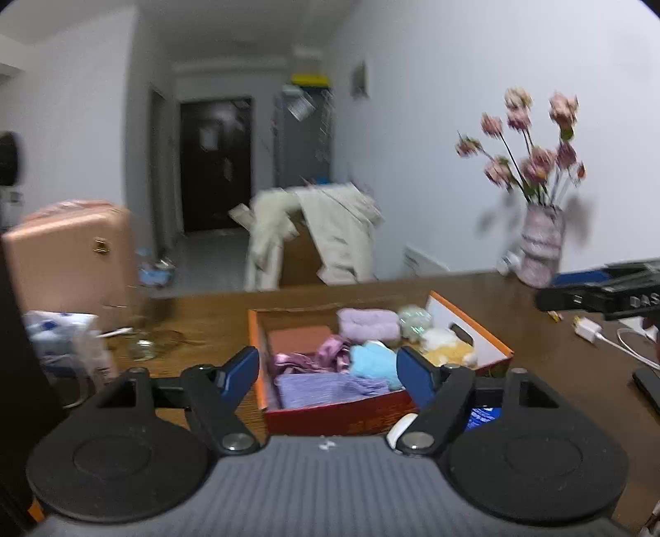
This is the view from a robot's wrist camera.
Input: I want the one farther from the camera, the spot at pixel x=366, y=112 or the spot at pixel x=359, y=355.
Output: the spot at pixel x=366, y=112
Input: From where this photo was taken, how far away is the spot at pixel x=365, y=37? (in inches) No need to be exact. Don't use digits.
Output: seventy-four inches
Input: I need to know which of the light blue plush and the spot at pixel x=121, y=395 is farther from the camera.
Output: the light blue plush
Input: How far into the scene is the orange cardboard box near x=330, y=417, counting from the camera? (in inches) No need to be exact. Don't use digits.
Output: twelve inches
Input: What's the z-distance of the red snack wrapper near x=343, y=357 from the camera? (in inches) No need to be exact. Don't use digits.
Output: no red snack wrapper in this image
